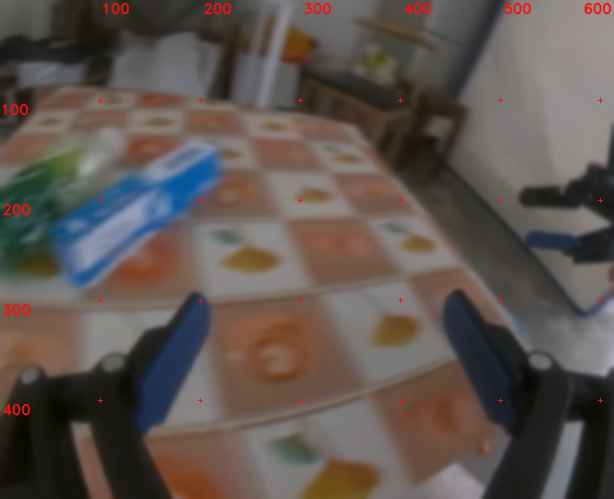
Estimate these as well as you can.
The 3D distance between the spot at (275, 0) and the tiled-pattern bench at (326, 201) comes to 80 cm.
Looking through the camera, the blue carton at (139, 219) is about 25 cm away.
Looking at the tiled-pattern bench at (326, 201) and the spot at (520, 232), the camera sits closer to the tiled-pattern bench at (326, 201).
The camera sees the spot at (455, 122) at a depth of 152 cm.
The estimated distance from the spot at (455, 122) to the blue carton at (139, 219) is 169 cm.
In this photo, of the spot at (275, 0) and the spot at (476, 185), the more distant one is the spot at (476, 185).
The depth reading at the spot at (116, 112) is 45 cm.
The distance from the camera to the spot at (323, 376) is 22 cm.
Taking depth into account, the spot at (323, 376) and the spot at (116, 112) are 50 cm apart.
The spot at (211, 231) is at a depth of 31 cm.
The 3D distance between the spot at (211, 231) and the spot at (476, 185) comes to 182 cm.
